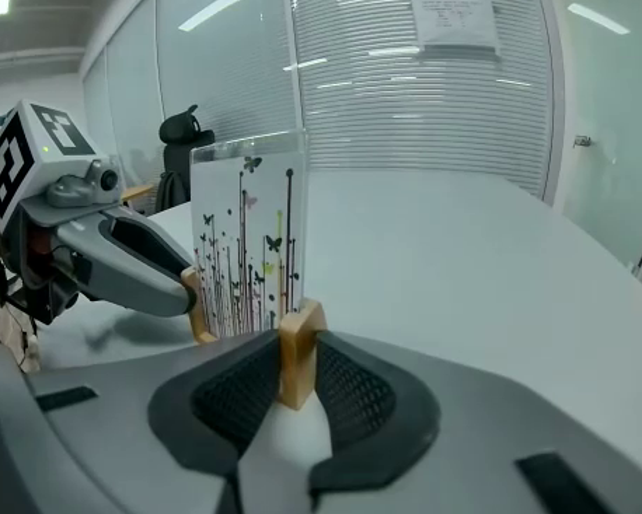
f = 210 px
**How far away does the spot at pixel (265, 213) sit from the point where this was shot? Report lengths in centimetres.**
10.4cm.

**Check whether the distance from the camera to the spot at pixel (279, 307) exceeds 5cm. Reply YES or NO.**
YES.

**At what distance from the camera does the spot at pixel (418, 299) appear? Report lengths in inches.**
7.6in.

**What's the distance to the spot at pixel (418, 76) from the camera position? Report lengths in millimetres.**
611mm.

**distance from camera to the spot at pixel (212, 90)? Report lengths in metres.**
0.899m.

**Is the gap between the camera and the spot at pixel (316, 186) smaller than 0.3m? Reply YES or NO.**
NO.

